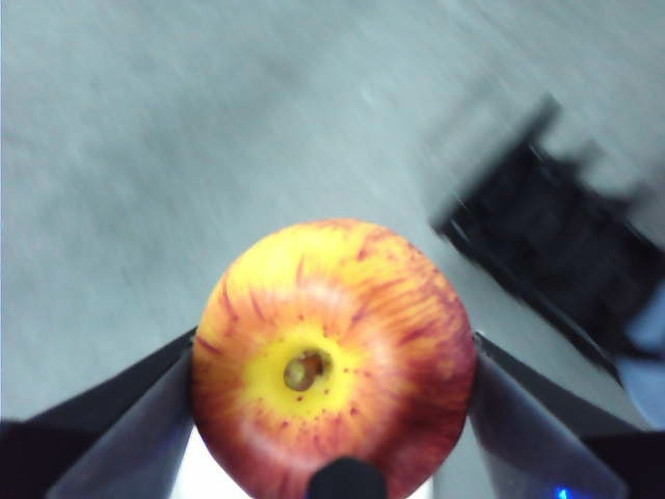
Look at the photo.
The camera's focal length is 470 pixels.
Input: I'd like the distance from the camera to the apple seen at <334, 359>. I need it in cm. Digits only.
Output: 9.9
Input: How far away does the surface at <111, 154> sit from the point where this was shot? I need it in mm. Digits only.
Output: 415
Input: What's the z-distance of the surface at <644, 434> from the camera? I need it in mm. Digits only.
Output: 69
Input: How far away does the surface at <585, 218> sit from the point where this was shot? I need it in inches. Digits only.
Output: 15.8
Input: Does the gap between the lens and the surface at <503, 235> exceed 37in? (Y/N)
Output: N
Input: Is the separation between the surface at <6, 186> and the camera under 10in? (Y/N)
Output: N
